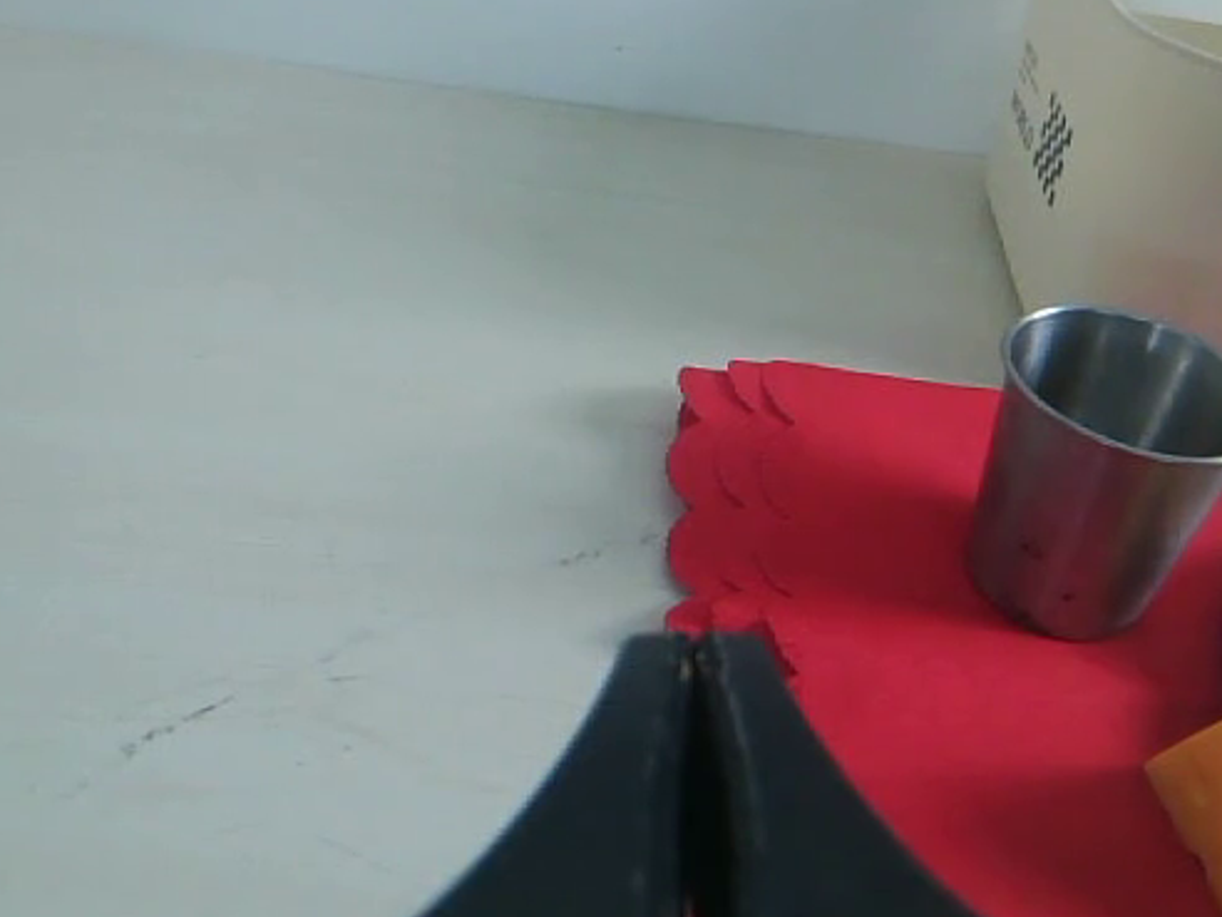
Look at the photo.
- Ignore everything else; how wide is the cup? I need it in metres. Leave out the unit.
= 0.064
- Please report the distance between the lens and the cup. I need it in metres. Leave out the unit.
= 0.317
- how big is the cup lengthwise
I need it in metres. Leave out the unit.
= 0.097
